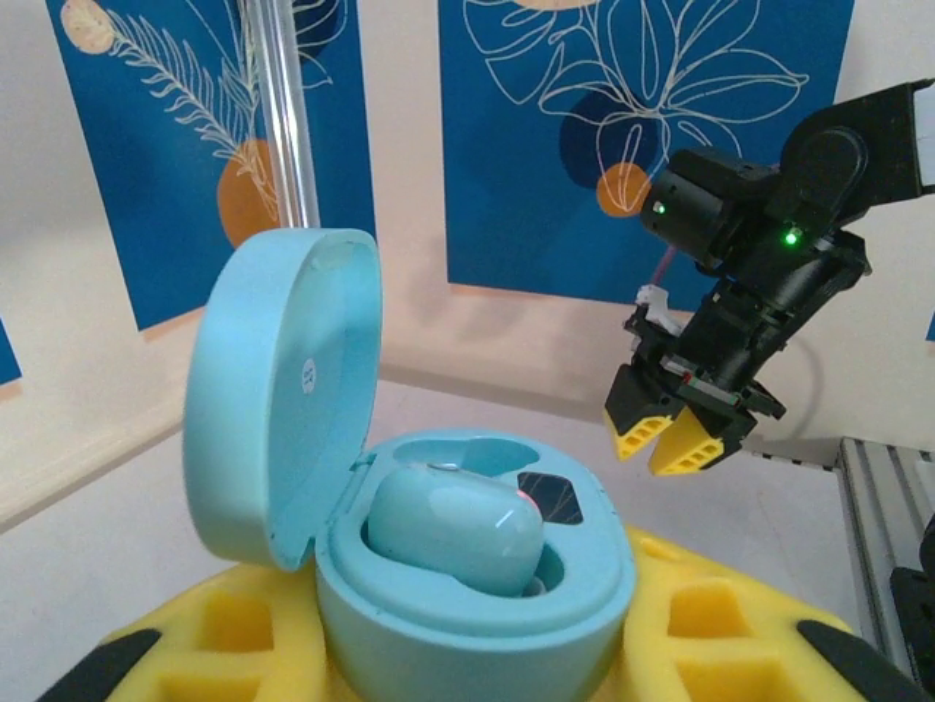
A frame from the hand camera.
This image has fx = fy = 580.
Quick question, how long is the blue earbud located at [449, 519], in meters? Tell me briefly. Answer: Judging from the image, the blue earbud located at [449, 519] is about 0.021 m long.
how far away is the blue earbud located at [449, 519] from the camera in this shot
Use meters. Tell me briefly. Answer: From the viewpoint of this photo, the blue earbud located at [449, 519] is 0.067 m away.
